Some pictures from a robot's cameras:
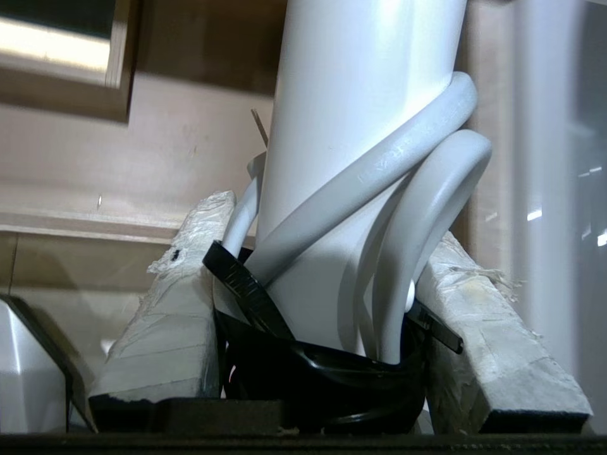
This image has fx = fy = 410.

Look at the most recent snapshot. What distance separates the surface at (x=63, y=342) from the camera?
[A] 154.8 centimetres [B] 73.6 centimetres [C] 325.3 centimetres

B

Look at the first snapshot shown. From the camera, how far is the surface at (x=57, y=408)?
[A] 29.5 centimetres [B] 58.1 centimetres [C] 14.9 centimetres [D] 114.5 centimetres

B

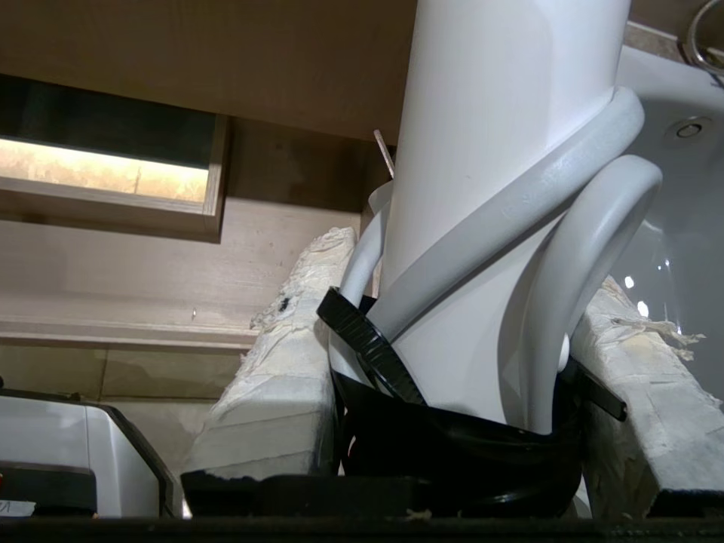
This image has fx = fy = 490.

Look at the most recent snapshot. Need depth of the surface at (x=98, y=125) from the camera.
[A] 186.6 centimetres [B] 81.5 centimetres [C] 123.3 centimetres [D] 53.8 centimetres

B

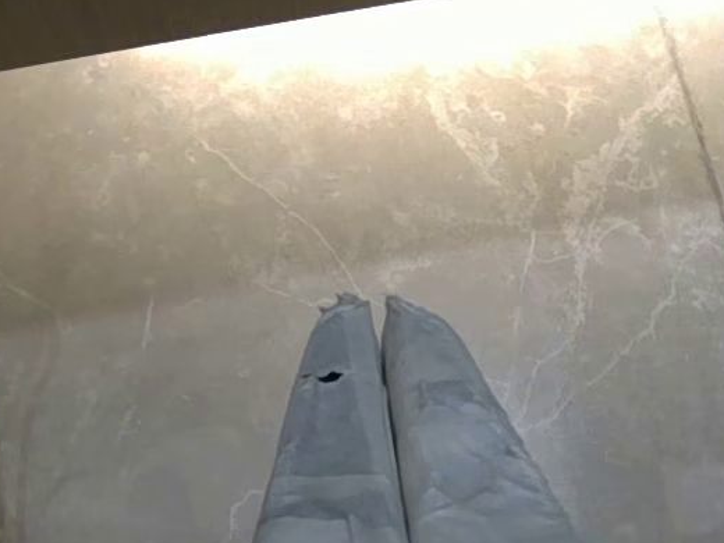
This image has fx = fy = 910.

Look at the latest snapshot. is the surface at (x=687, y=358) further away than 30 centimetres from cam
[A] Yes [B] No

A

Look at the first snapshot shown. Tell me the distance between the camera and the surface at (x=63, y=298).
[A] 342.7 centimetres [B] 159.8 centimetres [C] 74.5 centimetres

C

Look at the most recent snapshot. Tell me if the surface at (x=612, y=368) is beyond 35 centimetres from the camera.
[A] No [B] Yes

B

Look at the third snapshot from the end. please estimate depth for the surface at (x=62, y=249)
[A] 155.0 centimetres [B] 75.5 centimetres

B

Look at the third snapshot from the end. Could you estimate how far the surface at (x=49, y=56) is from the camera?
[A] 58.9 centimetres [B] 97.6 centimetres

A

